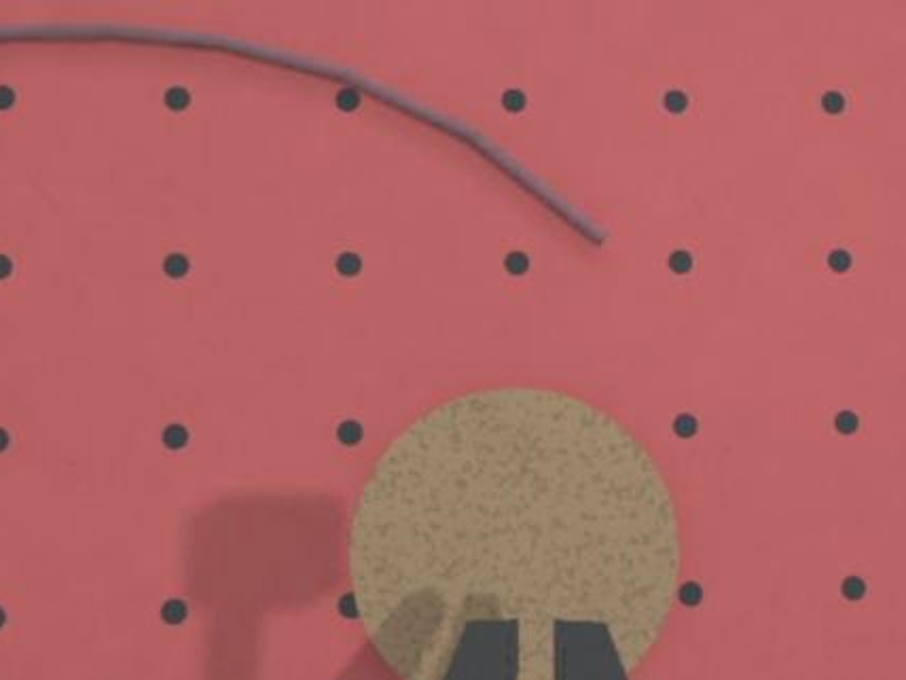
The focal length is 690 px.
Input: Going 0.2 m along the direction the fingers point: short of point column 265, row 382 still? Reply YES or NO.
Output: NO
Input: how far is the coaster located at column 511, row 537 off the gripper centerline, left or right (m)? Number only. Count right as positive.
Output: -0.008
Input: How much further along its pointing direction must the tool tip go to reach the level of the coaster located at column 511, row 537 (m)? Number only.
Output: 0.062
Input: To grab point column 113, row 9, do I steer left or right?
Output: left
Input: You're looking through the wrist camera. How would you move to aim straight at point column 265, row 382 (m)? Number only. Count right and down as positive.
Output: -0.079, -0.009
